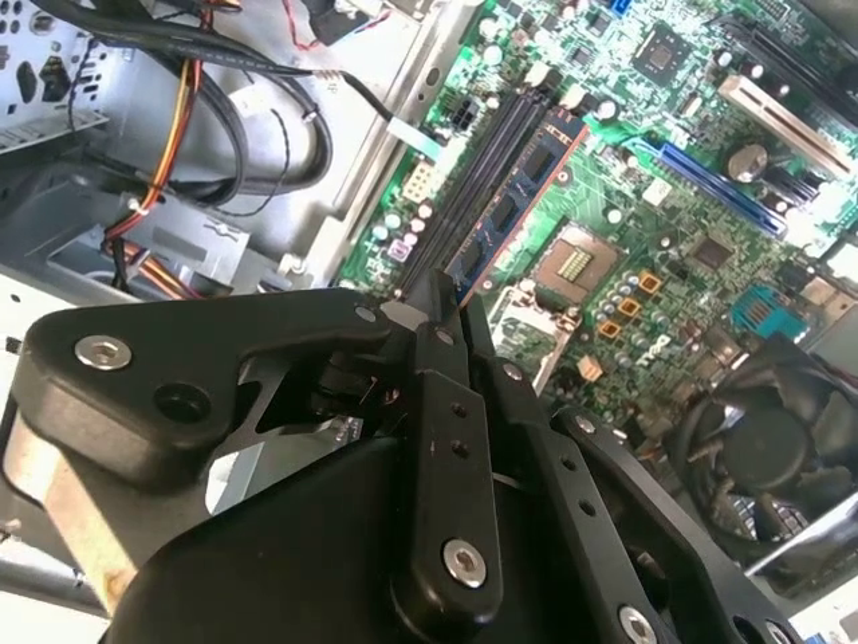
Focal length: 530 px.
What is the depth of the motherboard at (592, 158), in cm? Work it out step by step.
Physical size ≈ 23.6 cm
Edges: (446, 77), (818, 284)
Apparent size = sqrt((818 - 446)^2 + (284 - 77)^2) = 426 px
Distance = focal length * physical size / apparent size = 530 * 23.6 / 426 = 29.4 cm
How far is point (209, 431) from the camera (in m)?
0.067
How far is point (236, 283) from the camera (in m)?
0.276
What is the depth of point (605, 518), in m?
0.081
